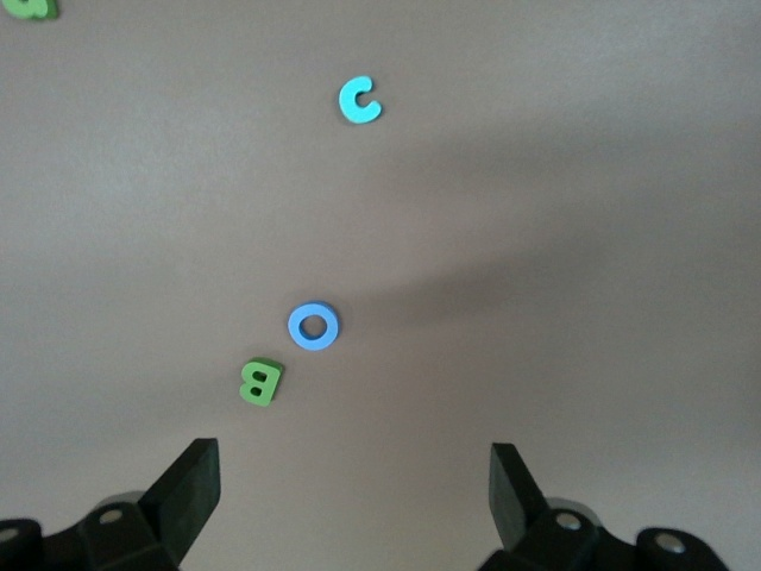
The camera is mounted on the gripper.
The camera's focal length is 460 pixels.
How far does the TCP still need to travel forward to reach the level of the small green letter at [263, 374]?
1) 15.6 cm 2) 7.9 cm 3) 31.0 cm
1)

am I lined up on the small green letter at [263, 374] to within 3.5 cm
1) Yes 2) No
2)

